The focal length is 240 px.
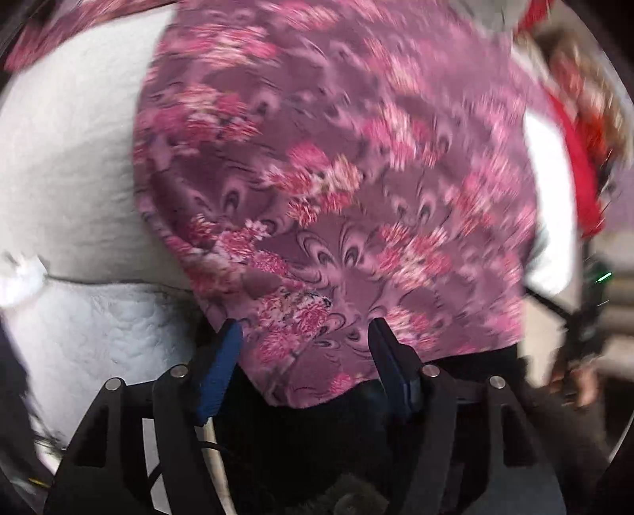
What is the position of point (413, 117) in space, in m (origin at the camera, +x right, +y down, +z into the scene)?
(0.079, -0.108, 0.150)

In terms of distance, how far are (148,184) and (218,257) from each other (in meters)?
0.068

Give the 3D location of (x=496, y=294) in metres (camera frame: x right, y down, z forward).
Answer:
(0.192, 0.035, 0.194)

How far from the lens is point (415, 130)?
152mm

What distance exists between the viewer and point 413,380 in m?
0.069

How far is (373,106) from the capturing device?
5.61 inches

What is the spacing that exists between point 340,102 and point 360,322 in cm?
15.3

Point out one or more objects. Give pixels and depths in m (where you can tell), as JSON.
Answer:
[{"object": "white quilted mattress", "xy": [67, 150]}, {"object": "purple floral garment", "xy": [336, 178], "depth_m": 0.148}]

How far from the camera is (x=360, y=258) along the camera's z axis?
164mm

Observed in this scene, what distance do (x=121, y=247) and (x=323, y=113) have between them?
176mm

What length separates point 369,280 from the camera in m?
0.169

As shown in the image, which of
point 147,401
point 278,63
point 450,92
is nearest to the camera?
point 147,401

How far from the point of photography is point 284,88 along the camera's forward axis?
0.130 meters

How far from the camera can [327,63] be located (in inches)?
5.14

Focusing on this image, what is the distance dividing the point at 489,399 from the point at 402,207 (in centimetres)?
13.7

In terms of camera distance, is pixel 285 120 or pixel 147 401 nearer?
pixel 147 401

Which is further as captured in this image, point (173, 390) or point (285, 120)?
point (285, 120)

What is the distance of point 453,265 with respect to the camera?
0.604ft
